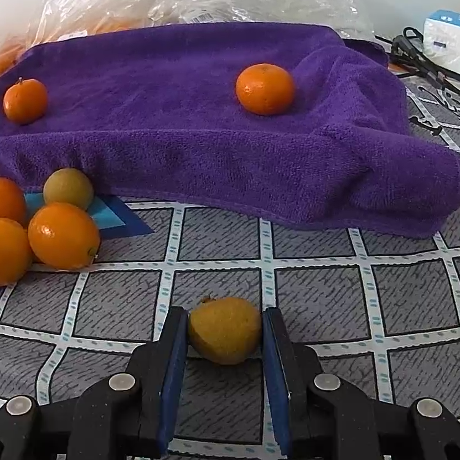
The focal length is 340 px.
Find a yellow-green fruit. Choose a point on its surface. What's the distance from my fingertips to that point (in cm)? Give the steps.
Where the fingertips would meet: at (227, 324), depth ≈ 12.9 cm
Yellow-green fruit: at (225, 327), depth ≈ 10.8 cm
Ahead = object depth - fingertip depth = 10.8 - 12.9 = -2.1 cm
Right of the fingertips ≈ -0.1 cm
Down from the fingertips ≈ -0.5 cm
Total distance = sqrt(ahead^2 + right^2 + down^2) = sqrt((-2.1)^2 + (-0.1)^2 + (-0.5)^2) = 2.2 cm
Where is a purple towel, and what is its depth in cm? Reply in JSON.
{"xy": [145, 112], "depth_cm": 23.4}
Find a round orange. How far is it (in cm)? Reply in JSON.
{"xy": [265, 87], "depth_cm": 20.3}
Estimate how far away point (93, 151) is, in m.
0.164
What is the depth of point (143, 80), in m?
0.276
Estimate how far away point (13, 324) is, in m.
0.131
